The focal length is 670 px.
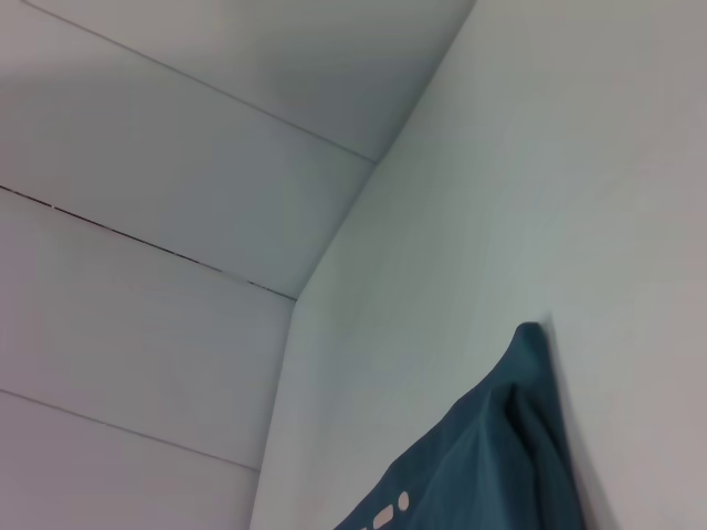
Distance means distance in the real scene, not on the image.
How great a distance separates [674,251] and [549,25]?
0.369 meters

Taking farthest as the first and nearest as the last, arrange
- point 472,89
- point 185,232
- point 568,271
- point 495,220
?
point 185,232, point 472,89, point 495,220, point 568,271

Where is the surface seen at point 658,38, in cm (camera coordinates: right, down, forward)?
(19.7, -15.1, 44.6)

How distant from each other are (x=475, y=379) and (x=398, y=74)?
656mm

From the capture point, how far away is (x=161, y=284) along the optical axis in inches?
48.10

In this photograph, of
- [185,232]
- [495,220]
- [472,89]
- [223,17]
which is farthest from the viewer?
[185,232]

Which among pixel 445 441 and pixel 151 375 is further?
pixel 151 375

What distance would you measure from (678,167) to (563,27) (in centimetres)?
28.4

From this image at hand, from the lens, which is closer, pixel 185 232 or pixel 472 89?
pixel 472 89

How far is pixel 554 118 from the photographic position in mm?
549

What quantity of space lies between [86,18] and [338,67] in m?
0.368

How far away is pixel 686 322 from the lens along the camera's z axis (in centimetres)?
31.9

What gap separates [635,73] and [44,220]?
1.042m

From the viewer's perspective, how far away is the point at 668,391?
31.3cm

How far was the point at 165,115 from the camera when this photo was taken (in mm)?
1077

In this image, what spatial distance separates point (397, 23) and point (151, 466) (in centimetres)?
74.8

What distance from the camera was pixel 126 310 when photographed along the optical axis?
1152 mm

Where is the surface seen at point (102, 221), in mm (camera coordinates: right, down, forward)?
(-467, -83, 1218)

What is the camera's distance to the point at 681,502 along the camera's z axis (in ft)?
0.925

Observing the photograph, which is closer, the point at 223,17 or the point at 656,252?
the point at 656,252

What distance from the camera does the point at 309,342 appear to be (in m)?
1.096

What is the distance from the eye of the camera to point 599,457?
339mm

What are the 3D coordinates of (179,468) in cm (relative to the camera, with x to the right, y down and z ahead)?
(-27.6, 30.7, 102.7)
